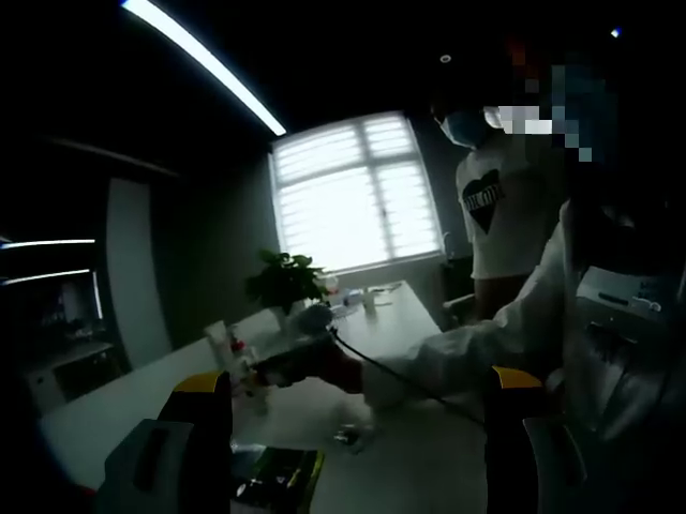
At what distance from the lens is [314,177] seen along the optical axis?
2.37 m

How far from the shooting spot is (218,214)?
7.984ft

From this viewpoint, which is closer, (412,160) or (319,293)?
(319,293)

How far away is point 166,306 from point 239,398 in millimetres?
3040

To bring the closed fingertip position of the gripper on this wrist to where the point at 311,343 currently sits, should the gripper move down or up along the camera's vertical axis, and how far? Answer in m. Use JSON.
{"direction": "down", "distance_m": 0.061}

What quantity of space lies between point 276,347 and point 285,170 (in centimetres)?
224.8

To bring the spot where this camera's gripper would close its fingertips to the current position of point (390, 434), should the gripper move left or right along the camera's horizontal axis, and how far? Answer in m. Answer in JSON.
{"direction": "right", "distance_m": 0.059}

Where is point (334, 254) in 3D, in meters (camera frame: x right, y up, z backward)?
(-0.177, 0.160, -2.411)

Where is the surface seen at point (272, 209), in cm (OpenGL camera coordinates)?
(-87.0, 66.4, -234.6)

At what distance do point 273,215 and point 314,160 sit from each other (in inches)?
30.97

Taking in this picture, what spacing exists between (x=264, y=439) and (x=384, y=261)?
2156 millimetres

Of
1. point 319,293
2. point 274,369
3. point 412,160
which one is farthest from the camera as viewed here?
point 412,160

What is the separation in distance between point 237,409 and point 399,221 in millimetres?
2210

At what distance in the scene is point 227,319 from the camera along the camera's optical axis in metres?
2.51

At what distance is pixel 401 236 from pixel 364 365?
209.9 cm

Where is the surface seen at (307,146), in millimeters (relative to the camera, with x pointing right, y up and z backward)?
(-522, 1445, -2351)

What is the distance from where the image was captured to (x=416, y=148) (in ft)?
7.16

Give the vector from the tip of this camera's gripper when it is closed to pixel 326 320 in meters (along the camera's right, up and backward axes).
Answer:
(-0.036, -0.028, -0.215)

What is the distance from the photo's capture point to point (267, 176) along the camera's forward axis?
2331 millimetres

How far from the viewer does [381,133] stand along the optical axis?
7.341ft

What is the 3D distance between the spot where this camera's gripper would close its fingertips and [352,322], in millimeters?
800

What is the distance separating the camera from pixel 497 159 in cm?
45.6

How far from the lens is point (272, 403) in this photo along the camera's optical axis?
0.39m

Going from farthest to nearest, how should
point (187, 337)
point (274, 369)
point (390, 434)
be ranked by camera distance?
1. point (187, 337)
2. point (274, 369)
3. point (390, 434)

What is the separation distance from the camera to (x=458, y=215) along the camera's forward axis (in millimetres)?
2137

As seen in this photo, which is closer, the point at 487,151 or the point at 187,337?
the point at 487,151

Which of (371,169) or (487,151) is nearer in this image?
(487,151)
